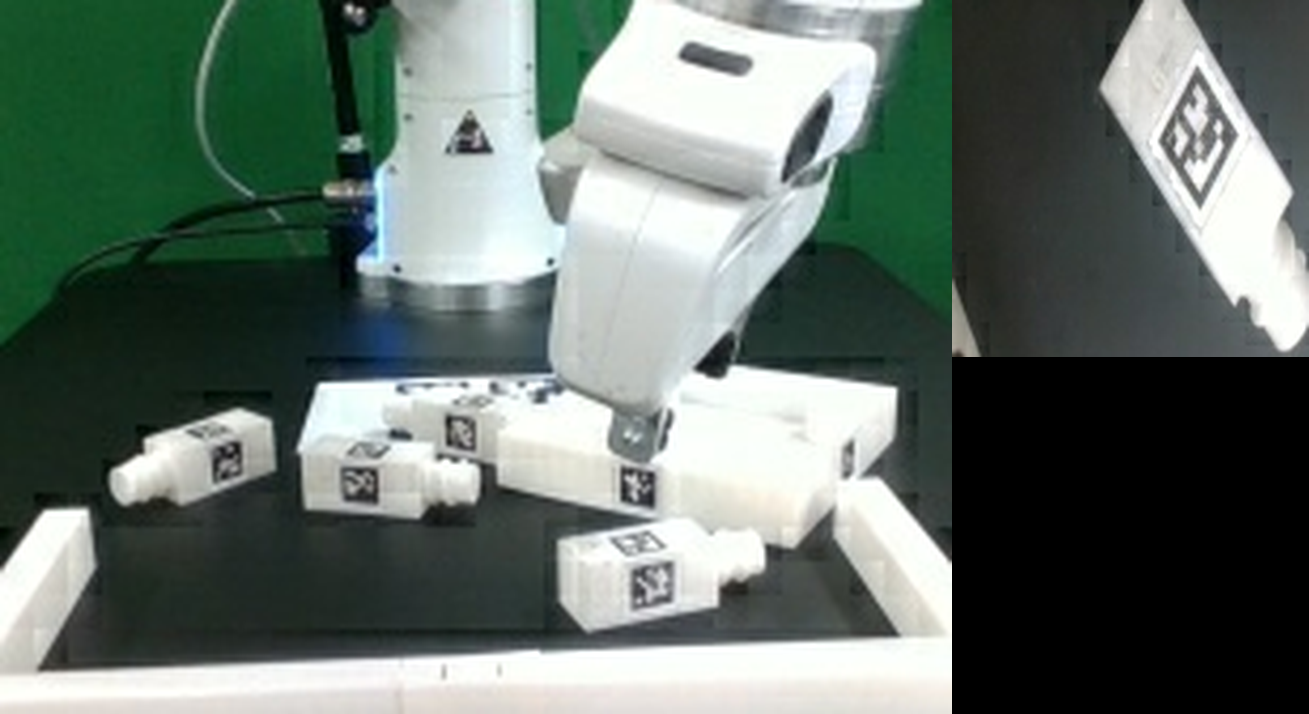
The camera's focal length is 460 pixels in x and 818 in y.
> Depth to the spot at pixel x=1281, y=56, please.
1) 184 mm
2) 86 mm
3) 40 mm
1
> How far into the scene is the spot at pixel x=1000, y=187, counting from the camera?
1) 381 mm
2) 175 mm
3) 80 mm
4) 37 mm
2
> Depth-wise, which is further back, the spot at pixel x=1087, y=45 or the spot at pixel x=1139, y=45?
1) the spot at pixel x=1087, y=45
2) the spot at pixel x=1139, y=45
1
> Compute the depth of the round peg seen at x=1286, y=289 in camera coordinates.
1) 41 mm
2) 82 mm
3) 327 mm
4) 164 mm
4
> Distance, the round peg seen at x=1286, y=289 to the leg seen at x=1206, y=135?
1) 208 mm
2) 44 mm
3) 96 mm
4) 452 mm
2
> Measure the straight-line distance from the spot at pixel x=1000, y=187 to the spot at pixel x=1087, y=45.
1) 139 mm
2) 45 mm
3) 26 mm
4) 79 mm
2
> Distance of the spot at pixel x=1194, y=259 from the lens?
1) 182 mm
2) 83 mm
1
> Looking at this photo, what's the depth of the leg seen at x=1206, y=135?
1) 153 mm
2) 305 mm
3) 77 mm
1
